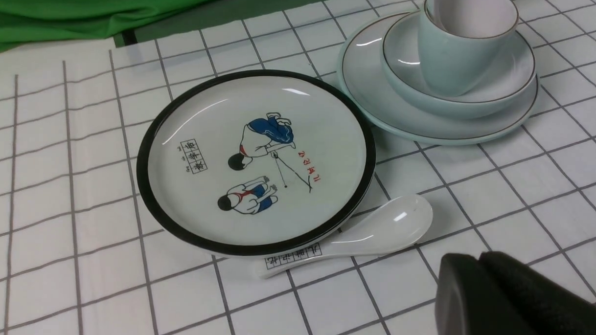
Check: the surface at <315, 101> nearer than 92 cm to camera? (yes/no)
yes
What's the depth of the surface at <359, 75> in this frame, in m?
The surface at <359, 75> is at a depth of 0.424 m.
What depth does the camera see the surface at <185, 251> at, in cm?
The surface at <185, 251> sits 32.9 cm from the camera.
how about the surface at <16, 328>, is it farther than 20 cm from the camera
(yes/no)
yes
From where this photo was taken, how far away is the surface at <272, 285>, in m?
From the viewpoint of this photo, the surface at <272, 285> is 0.311 m away.
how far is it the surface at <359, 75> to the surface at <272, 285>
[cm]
Going straight from the surface at <359, 75> to the surface at <272, 285> covers 22.0 cm.
